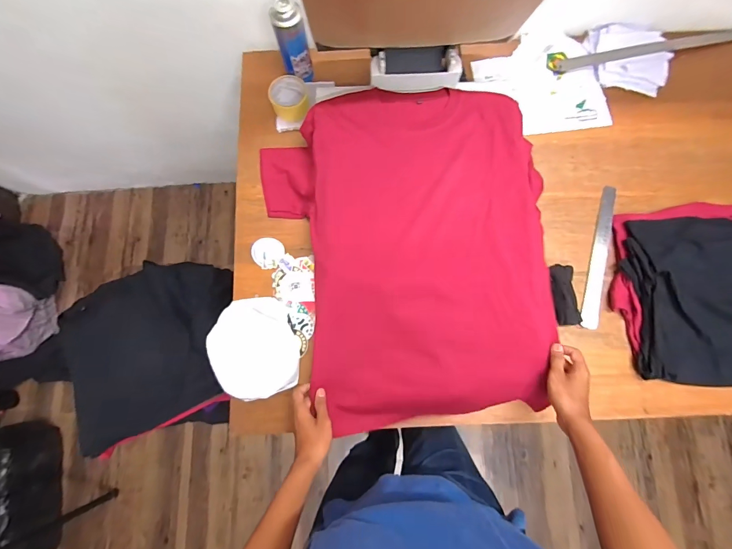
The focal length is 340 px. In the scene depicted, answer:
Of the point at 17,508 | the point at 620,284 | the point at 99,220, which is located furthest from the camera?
the point at 99,220

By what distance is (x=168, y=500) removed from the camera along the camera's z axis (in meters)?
1.389

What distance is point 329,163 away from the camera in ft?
2.186

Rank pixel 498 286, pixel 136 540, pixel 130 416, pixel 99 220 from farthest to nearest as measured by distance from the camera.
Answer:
pixel 99 220 → pixel 136 540 → pixel 130 416 → pixel 498 286

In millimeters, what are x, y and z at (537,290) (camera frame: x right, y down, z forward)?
(313, 29, 616)

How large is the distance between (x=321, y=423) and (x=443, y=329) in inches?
11.24

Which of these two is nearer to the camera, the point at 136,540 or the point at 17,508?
the point at 17,508

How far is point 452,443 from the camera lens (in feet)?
2.332

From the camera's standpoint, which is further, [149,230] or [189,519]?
[149,230]

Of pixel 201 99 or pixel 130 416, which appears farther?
pixel 201 99

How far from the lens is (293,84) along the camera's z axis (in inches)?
31.34

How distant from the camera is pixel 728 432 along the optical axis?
140.1cm

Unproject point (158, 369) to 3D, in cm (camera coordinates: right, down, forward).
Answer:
(-55.5, 25.5, 90.5)

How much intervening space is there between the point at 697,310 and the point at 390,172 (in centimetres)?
67.7

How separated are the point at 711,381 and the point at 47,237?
2.550 metres

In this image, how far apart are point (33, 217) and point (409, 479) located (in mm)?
2168

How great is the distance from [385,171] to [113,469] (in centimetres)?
166.8

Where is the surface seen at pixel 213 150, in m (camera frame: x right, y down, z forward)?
(-0.807, -0.657, 1.797)

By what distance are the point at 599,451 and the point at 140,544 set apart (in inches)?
68.11

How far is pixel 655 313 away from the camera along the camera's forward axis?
2.227 ft

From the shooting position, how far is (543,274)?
0.618 m

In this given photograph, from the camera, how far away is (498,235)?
2.083ft

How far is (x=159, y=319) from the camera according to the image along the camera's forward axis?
878mm
